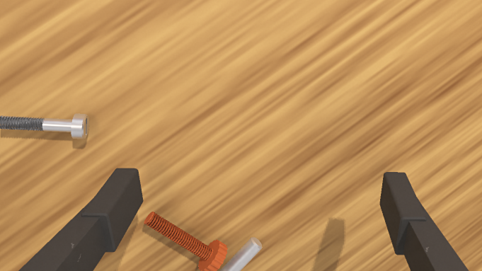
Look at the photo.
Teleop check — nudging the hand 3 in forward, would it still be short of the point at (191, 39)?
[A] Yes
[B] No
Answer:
B
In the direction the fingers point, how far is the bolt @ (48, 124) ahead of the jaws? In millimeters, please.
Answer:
9 mm
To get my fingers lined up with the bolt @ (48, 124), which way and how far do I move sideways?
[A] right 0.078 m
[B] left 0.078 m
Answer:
B
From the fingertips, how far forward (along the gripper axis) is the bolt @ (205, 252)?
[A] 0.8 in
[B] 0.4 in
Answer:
B
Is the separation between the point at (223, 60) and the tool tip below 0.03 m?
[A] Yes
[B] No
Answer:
B
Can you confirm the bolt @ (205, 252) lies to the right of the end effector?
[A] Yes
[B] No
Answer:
B
